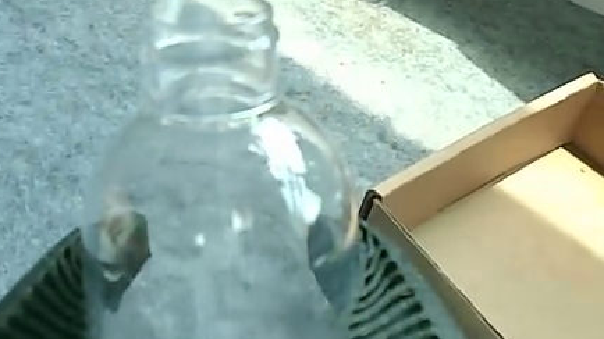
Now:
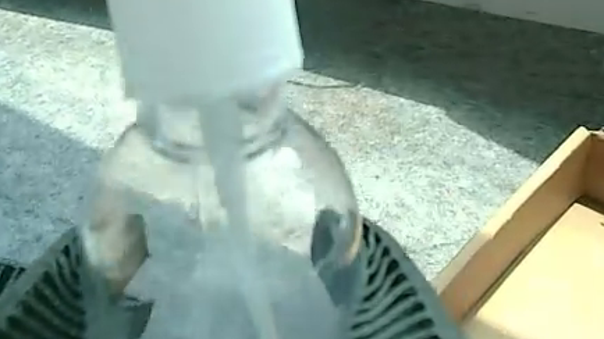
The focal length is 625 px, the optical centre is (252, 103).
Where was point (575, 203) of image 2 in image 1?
[560, 147]
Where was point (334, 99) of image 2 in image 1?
[355, 8]
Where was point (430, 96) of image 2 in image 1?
[447, 29]
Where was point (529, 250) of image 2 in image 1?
[511, 174]
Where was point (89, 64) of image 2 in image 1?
out of view
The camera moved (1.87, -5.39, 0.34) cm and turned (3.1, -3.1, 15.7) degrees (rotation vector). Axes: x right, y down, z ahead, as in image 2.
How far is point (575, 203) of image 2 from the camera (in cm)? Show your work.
Same point in image 1: (560, 147)
Lens distortion: small
Without the rotation = (560, 147) rotated by (-3.1, 3.1, -15.7) degrees = (609, 90)
Parallax in y = 90 − 203 = -113 px
Pixels from centre = 90 − 103 = -13 px
Depth = (focal length × move down − pixels from centre × move ahead) / parallax = (625 × (-5.39) − (-13) × 0.34) / (-113) = (-3368.75 − (-4.42)) / (-113) = -3364.33 / (-113) = 29.8 cm
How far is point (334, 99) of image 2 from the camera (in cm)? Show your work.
Same point in image 1: (355, 8)
Lens distortion: small
Without the rotation = (355, 8) rotated by (-3.1, 3.1, -15.7) degrees = (364, 12)
Parallax in y = 12 − 99 = -87 px
Pixels from centre = 12 − 103 = -91 px
Depth = (focal length × move down − pixels from centre × move ahead) / parallax = (625 × (-5.39) − (-91) × 0.34) / (-87) = (-3368.75 − (-30.94)) / (-87) = -3337.81 / (-87) = 38.4 cm
